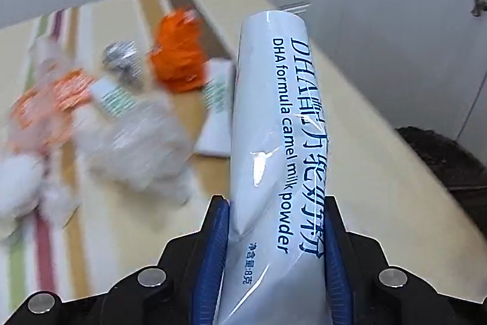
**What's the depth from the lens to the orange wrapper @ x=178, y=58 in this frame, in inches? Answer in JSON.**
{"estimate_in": 10.0}

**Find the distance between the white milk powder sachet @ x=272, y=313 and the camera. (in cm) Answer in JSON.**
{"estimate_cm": 9.1}

